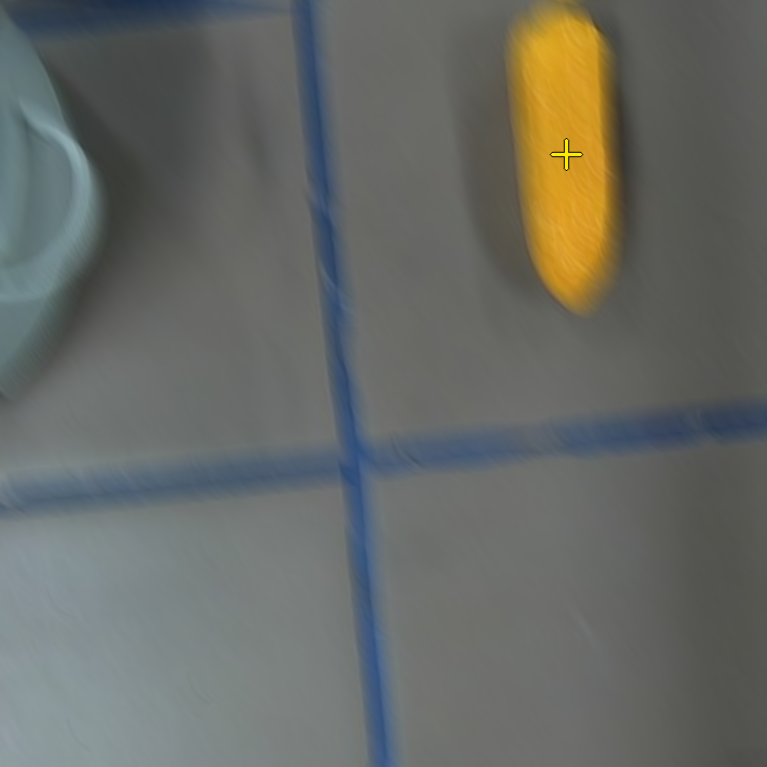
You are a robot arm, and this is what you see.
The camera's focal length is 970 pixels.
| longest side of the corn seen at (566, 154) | 13.8 cm |
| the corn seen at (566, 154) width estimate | 4.3 cm |
